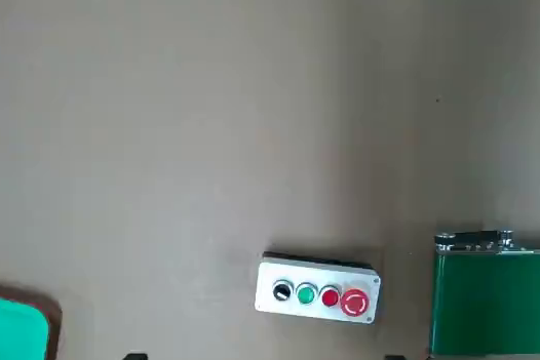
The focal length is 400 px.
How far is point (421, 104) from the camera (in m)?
0.578
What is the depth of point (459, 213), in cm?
60.7
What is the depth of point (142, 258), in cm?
61.3
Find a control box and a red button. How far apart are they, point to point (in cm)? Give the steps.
Control box: pixel (321, 288), depth ≈ 55.2 cm
Red button: pixel (353, 301), depth ≈ 53.8 cm
Offset across the image ≈ 4.4 cm
Depth offset = 55.2 - 53.8 = 1.4 cm
Straight-line distance = √(offset across the image² + depth offset²) = √(4.4² + 1.4²) = 4.6 cm
